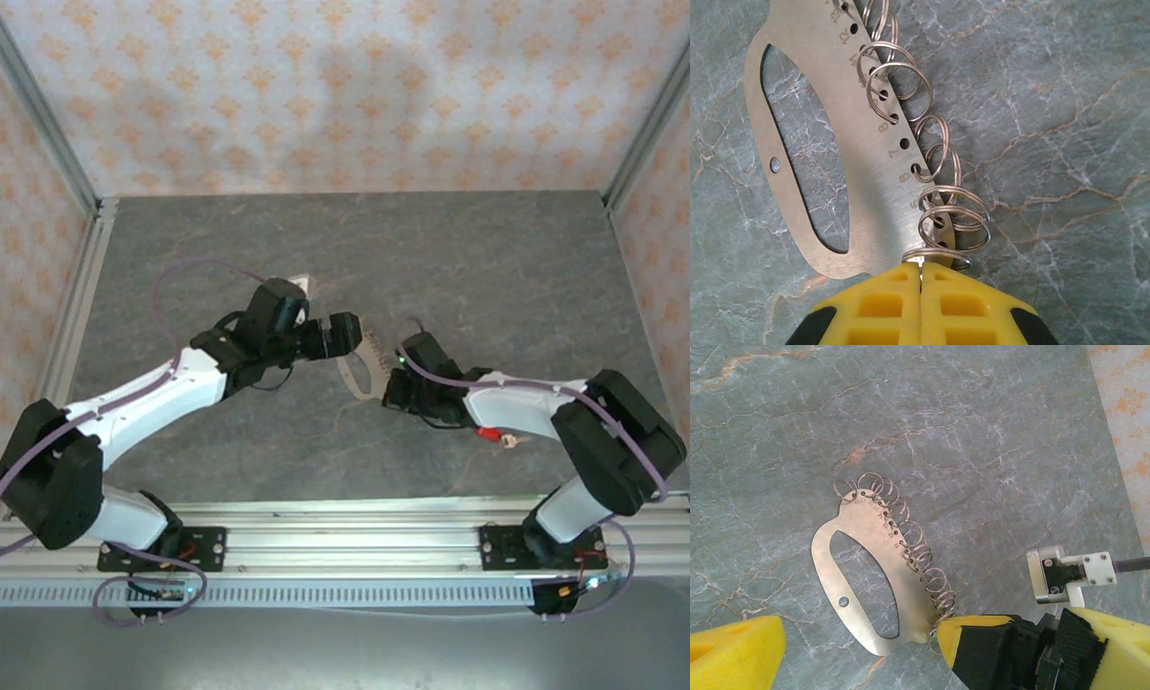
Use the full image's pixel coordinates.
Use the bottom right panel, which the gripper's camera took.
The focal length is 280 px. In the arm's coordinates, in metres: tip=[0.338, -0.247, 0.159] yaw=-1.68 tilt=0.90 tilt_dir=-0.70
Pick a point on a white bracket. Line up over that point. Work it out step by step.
White bracket: at (1064, 574)
Spot straight below the gripper: (812, 606)
Error right in the image ~ 0.129 m
Error up in the image ~ 0.020 m
Image right, in the arm's axes = (cos(yaw), sin(yaw)) = (cos(-1.68), sin(-1.68)) = (-0.109, -0.994)
Image up, in the arm's axes = (-sin(yaw), cos(yaw)) = (0.994, -0.109)
Move = error right * image right + error up * image up = 0.129 * (-0.109, -0.994) + 0.020 * (0.994, -0.109) = (0.006, -0.130) m
New position = tip + move = (0.338, -0.247) + (0.006, -0.130) = (0.344, -0.377) m
Distance to move = sqrt(0.006**2 + (-0.130)**2) = 0.130 m
Lined up already (within 0.02 m)? 0.130 >= 0.02, so no
